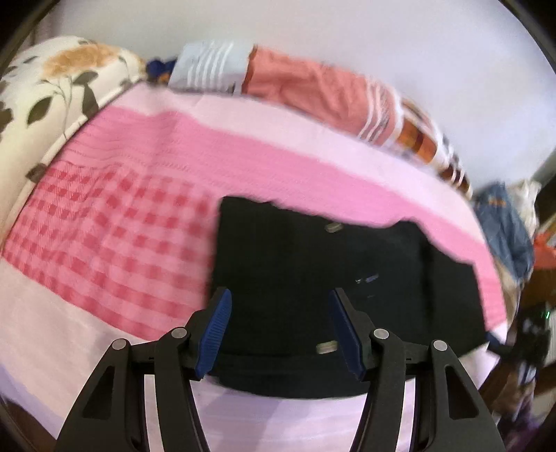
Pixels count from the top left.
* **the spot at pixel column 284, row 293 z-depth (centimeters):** 16.2
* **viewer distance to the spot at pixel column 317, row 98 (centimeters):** 37.9
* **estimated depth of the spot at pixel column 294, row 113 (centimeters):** 39.4
